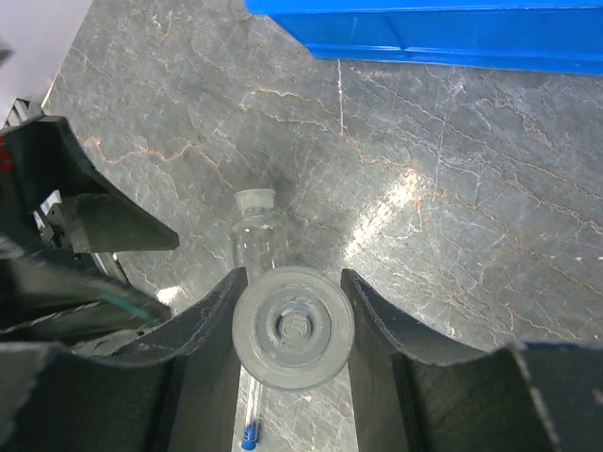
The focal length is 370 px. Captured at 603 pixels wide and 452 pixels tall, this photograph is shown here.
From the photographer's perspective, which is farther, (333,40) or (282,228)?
(282,228)

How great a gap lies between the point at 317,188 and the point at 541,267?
0.543ft

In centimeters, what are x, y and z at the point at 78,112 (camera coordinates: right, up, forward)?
(-29.4, 15.2, 48.5)

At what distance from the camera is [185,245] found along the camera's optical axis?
0.380 meters

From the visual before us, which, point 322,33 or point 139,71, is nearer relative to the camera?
point 322,33

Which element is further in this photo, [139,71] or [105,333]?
[139,71]

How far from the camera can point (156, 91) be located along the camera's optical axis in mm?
408

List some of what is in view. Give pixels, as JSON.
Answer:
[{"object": "round glass flask", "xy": [293, 330]}]

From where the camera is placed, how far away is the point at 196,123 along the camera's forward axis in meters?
0.375

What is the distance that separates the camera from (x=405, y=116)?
0.269 m

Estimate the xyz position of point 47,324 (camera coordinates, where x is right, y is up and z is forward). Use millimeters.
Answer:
(-132, -51, 191)

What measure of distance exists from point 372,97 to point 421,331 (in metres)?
0.236

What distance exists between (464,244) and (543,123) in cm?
8.8

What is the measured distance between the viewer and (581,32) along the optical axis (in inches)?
7.03

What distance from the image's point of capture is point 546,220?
0.736ft

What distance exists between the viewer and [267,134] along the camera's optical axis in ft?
1.085

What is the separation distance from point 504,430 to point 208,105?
14.98 inches

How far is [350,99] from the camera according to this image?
291mm
